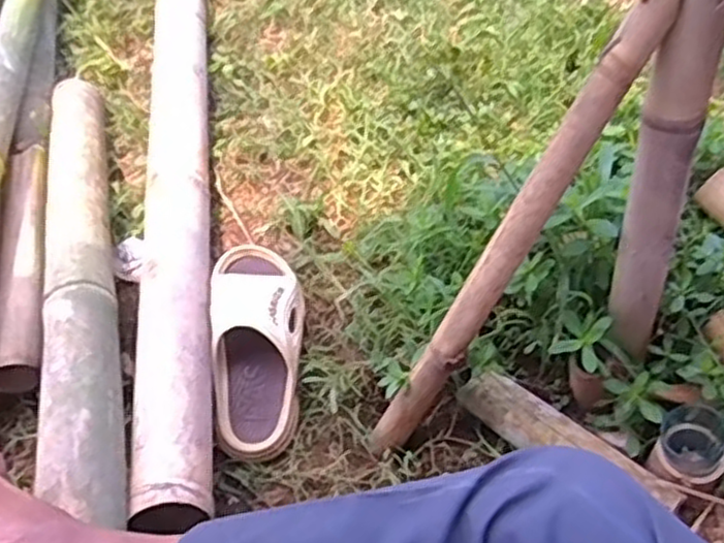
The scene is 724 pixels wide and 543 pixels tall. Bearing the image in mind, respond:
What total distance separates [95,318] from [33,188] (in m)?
0.324

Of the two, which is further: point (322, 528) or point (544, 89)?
point (544, 89)

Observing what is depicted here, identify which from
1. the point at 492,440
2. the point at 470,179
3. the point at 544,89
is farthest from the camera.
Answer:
the point at 544,89

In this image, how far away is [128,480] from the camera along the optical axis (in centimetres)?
74.7

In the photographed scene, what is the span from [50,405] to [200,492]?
174 millimetres

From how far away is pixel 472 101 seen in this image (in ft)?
3.745

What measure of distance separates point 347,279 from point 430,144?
0.248 m

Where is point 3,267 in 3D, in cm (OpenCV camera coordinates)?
(-44.6, 0.0, 102.5)

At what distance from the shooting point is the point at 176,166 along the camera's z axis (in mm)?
1072

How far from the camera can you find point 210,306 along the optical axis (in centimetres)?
93.4

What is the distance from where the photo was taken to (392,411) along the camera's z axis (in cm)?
84.9

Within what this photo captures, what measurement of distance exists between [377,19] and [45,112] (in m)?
0.543

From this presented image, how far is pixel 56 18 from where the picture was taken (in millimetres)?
1471

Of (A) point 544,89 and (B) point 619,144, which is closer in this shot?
(B) point 619,144

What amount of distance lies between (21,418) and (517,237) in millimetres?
634

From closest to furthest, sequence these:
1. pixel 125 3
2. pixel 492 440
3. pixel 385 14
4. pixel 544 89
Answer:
pixel 492 440 < pixel 544 89 < pixel 385 14 < pixel 125 3

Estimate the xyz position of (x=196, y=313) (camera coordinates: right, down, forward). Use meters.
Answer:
(-0.188, 0.051, 0.904)

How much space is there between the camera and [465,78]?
45.73 inches

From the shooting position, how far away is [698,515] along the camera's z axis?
780 mm

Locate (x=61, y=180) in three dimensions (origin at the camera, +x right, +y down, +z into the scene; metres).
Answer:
(-0.403, -0.120, 1.110)

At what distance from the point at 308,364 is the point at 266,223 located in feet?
0.775

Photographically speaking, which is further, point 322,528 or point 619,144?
point 619,144

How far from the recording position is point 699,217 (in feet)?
3.081
